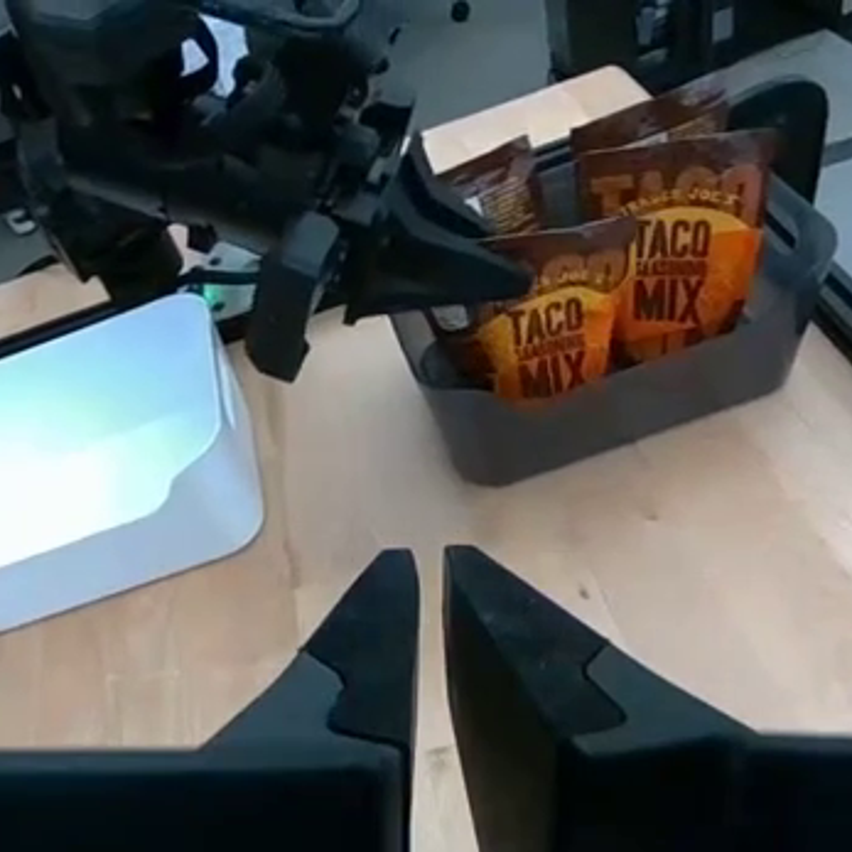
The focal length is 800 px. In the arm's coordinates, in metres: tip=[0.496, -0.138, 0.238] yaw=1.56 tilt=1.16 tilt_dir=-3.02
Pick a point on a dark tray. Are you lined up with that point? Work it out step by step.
Dark tray: pixel (514, 440)
Spot straight below the gripper: below the image
Error right in the image ≈ 0.015 m
Error up in the image ≈ 0.207 m
Image right, in the arm's axes = (cos(yaw), sin(yaw)) = (cos(1.56), sin(1.56)) = (0.011, 1.000)
Image up, in the arm's axes = (-sin(yaw), cos(yaw)) = (-1.000, 0.011)
Move = error right · image right + error up · image up = 0.015 · (0.011, 1.000) + 0.207 · (-1.000, 0.011) = (-0.207, 0.017) m
Goal = tip + move = (0.496, -0.138) + (-0.207, 0.017) = (0.289, -0.121) m
Length of the move = √((-0.207)² + 0.017²) = 0.208 m
Lined up (within 0.02 m)? 0.208 ≥ 0.02, so no
